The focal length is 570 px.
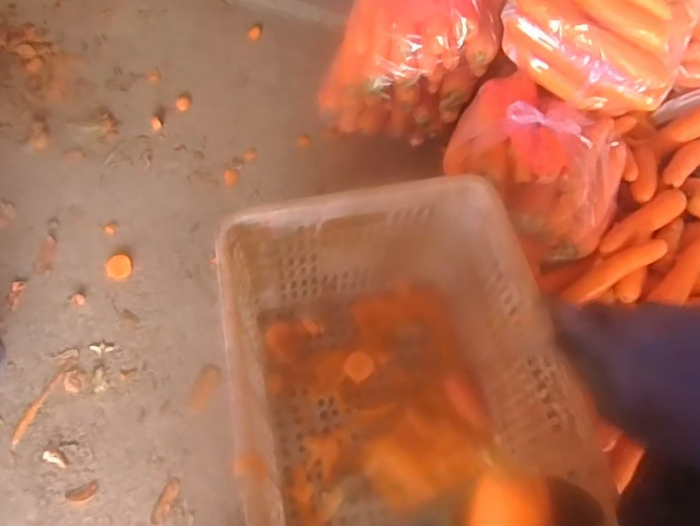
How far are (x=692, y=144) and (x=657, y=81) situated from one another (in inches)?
13.62

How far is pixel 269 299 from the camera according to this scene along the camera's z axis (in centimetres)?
93.1

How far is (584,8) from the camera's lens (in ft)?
2.506

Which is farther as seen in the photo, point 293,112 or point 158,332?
point 293,112

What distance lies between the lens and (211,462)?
2.787 feet

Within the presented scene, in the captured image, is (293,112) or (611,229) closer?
(611,229)

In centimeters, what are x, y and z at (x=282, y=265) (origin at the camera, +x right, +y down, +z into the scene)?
(-9.8, 0.4, 82.5)

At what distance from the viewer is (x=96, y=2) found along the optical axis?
1272 mm

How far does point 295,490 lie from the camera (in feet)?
2.685

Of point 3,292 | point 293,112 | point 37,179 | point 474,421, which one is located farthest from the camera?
point 293,112

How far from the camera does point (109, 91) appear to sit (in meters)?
1.158

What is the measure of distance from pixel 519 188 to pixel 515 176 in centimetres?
1.8

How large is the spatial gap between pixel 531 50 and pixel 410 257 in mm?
353

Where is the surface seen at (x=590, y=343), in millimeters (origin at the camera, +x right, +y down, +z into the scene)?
(145, 49, 340)

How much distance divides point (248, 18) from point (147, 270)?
0.651m

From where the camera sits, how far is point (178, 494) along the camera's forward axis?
820 mm

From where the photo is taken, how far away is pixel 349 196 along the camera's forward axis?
28.34 inches

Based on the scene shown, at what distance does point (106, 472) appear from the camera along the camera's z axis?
2.703 ft

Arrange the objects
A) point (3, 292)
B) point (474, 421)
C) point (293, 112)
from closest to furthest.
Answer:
point (474, 421)
point (3, 292)
point (293, 112)

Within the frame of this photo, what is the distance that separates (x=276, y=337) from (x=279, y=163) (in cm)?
35.9

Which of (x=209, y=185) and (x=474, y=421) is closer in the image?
(x=474, y=421)

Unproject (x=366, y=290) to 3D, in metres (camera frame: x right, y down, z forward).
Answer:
(0.028, 0.046, 0.954)

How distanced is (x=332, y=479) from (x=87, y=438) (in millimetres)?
371
